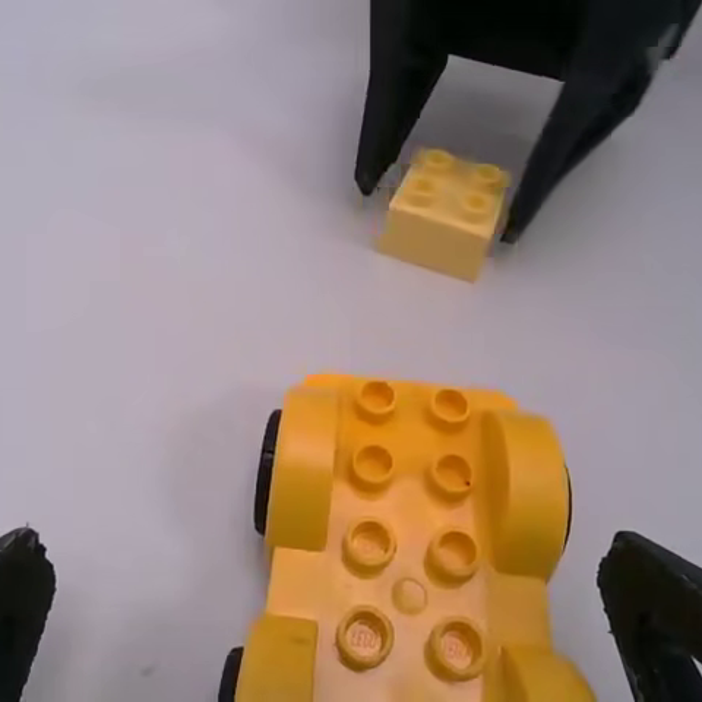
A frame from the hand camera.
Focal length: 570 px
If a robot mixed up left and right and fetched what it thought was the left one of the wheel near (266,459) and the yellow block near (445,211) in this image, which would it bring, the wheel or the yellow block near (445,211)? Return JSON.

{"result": "the yellow block"}

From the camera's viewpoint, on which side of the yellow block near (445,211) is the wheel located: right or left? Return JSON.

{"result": "left"}

